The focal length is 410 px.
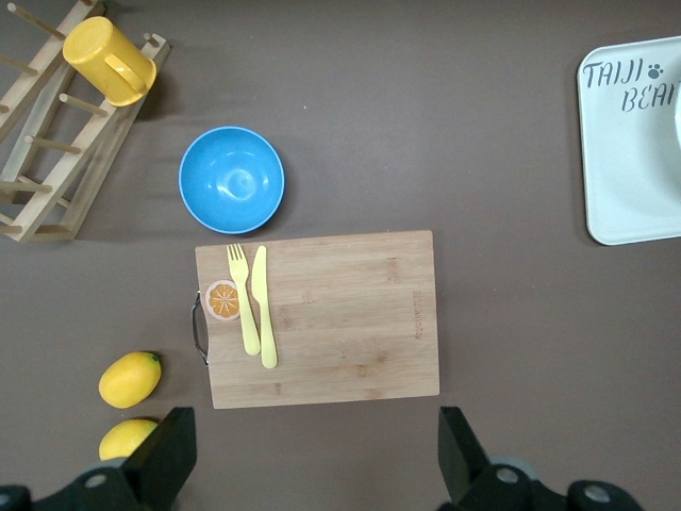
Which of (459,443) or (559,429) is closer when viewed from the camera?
(459,443)

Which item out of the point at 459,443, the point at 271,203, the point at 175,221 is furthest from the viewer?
the point at 175,221

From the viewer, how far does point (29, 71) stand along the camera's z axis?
0.503m

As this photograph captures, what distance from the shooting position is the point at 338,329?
1.901 ft

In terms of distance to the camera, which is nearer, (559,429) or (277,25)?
(277,25)

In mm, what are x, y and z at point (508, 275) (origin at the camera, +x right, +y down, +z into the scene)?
(233, 21, 583)

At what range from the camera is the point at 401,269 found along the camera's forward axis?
56.9 centimetres

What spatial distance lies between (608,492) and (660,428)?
682 millimetres

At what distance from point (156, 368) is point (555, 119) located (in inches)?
25.55

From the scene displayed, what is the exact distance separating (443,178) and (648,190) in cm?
28.6

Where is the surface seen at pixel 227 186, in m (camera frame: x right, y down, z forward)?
(-0.158, -0.099, 0.557)

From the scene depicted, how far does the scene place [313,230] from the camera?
57.8cm

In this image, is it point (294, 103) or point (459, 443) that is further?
point (294, 103)

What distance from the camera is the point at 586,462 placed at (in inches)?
24.05

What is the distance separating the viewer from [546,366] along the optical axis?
1.956ft

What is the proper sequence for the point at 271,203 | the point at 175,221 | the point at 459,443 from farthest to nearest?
the point at 175,221 → the point at 271,203 → the point at 459,443

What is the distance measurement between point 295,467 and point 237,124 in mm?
505

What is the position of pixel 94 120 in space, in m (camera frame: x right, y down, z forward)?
(-0.314, -0.175, 0.514)

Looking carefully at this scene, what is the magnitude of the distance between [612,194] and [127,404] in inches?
28.58

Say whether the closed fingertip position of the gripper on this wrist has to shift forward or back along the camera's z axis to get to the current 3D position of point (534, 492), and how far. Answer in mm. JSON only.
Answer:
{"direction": "back", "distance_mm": 65}

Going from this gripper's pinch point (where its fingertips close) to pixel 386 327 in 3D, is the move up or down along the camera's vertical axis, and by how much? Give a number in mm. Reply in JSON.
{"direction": "down", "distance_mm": 32}

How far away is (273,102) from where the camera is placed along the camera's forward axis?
22.05 inches

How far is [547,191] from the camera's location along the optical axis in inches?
22.44

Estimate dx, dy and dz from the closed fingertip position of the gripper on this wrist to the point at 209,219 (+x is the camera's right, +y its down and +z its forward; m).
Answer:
(-0.165, -0.114, 0.370)

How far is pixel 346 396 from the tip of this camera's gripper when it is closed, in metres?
0.447

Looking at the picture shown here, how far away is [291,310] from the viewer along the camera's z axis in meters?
0.577

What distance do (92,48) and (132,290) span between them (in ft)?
1.018
